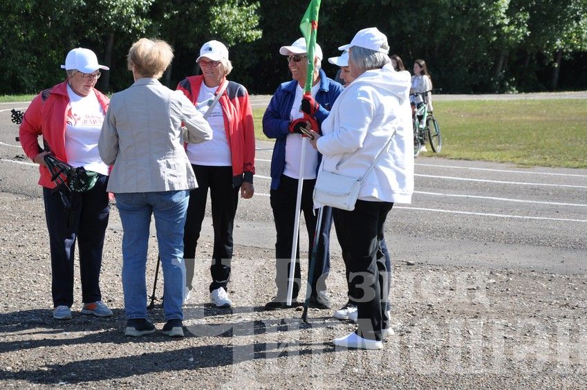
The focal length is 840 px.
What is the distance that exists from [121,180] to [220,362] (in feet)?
4.36

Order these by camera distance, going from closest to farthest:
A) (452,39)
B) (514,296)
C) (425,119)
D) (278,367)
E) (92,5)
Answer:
(278,367)
(514,296)
(425,119)
(92,5)
(452,39)

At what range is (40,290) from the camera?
6735 millimetres

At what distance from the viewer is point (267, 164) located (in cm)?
1463

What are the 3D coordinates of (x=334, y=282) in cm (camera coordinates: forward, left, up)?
(726, -35, -76)

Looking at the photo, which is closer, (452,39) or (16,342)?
(16,342)

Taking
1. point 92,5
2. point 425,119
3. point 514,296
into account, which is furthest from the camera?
point 92,5

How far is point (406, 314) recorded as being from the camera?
6271 millimetres

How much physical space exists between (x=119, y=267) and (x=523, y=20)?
4326 cm

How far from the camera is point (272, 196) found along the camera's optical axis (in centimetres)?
652

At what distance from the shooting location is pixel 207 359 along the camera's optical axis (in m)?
5.22

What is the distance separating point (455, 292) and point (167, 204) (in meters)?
2.72

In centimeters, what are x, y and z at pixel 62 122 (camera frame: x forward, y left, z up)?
(582, 161, 51)

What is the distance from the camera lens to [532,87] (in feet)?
177

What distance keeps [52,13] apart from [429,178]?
2370 centimetres

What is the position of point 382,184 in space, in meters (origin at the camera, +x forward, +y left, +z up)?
(5.25, -0.56, 0.07)

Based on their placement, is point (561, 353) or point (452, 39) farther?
point (452, 39)

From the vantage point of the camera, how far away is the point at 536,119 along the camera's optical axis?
26325 millimetres

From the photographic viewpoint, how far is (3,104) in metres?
25.8

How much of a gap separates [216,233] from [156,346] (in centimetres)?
134

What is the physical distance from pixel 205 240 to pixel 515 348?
4.04 meters

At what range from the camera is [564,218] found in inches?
415
